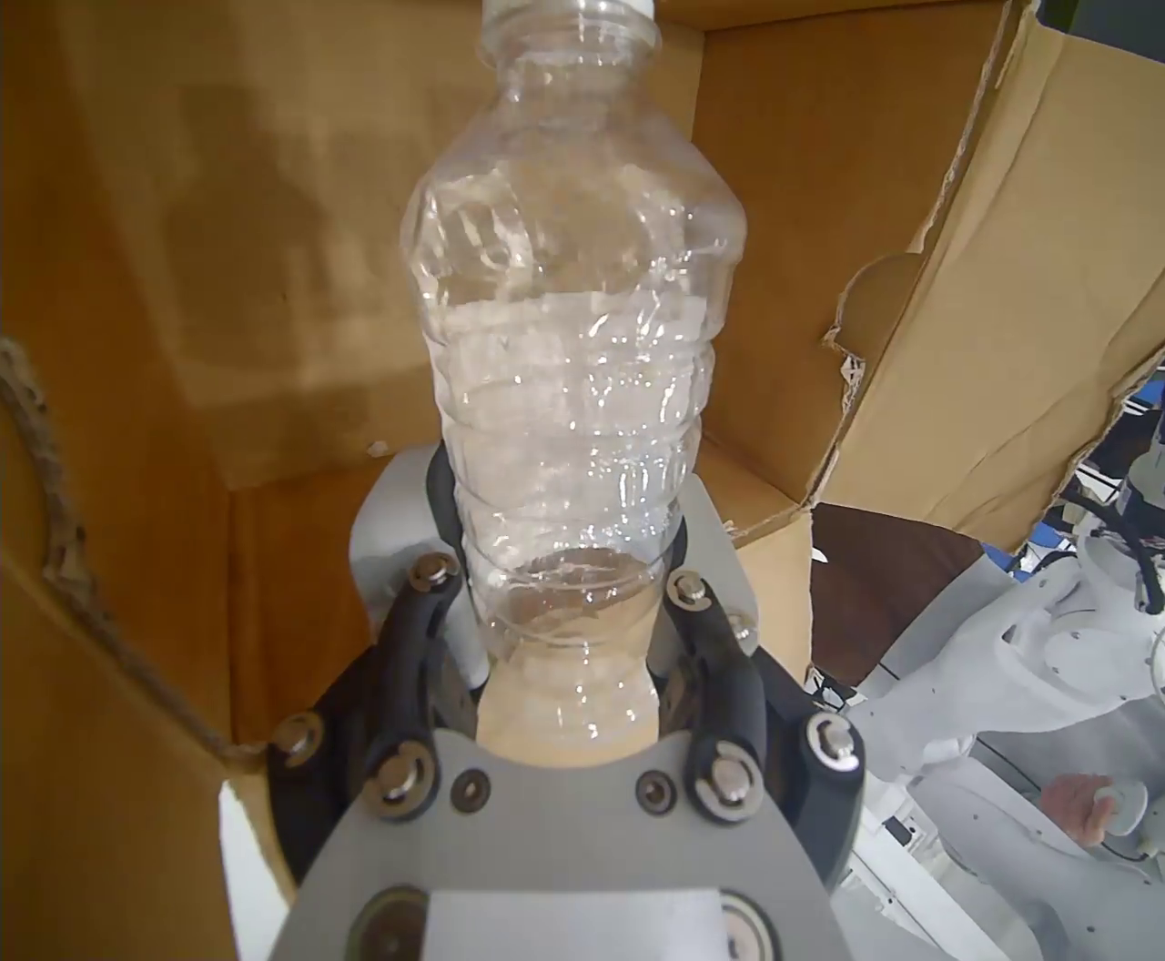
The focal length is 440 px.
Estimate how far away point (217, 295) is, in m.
0.184
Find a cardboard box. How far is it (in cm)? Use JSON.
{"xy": [936, 328], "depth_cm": 19.5}
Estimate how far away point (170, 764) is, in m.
0.103
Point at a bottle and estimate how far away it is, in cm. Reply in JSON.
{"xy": [572, 245], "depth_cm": 7.5}
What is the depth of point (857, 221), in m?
0.192
